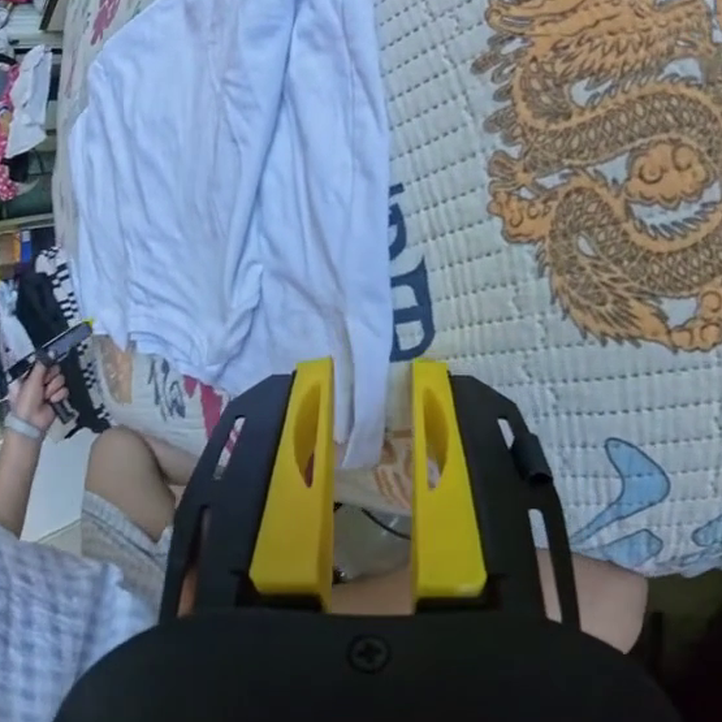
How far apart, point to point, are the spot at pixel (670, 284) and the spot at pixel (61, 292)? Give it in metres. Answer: 0.937m
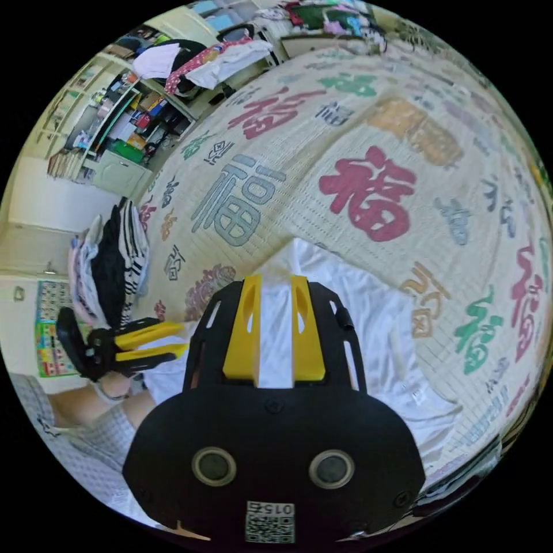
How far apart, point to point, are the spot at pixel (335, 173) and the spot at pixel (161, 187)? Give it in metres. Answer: 0.492m
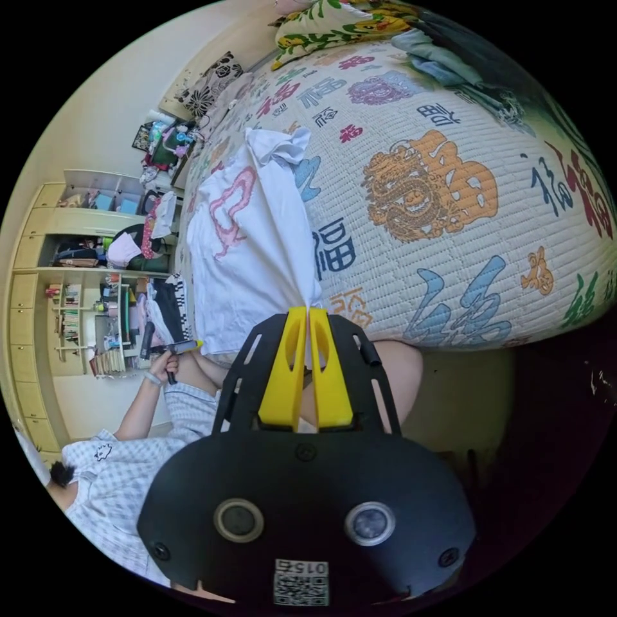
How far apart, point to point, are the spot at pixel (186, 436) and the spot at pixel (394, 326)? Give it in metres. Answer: 0.606m
